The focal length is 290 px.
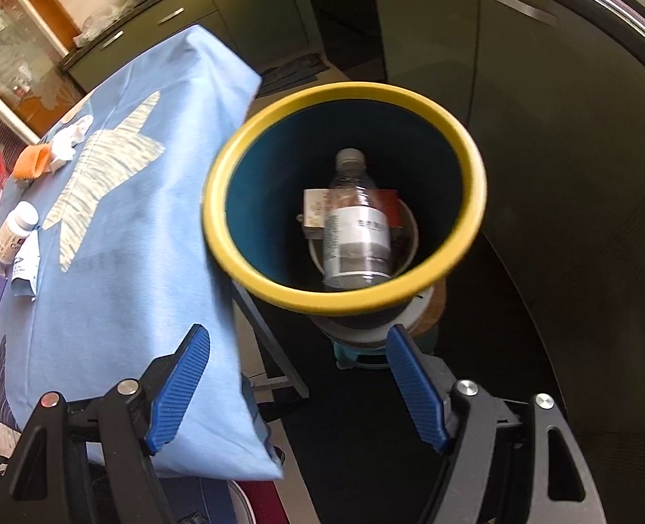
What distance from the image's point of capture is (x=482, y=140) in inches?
22.21

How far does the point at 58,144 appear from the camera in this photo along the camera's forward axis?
10.51 inches

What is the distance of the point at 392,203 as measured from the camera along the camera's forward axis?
1.088 ft

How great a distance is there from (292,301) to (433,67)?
70.7 cm

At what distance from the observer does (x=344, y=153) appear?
1.033 feet

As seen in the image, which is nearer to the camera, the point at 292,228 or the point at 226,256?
the point at 226,256

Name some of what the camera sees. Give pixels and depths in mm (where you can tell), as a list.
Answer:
- squeezed tube (26, 267)
- bin (253, 272): 196 mm
- white pill bottle (16, 230)
- small carton (314, 211): 330 mm

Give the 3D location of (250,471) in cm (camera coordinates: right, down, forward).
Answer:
(-3.9, 12.3, 13.4)

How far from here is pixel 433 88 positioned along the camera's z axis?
630 mm

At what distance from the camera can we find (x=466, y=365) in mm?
688

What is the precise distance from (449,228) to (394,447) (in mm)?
671

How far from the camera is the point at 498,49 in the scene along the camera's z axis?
343 millimetres

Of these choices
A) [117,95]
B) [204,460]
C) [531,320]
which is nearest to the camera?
[204,460]

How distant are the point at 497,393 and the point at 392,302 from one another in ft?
2.381

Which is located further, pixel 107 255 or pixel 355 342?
pixel 355 342

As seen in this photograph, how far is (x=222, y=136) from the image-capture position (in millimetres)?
286

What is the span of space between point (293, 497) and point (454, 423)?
33.69 inches

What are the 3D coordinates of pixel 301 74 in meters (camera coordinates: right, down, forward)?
(-0.096, -1.047, 1.386)
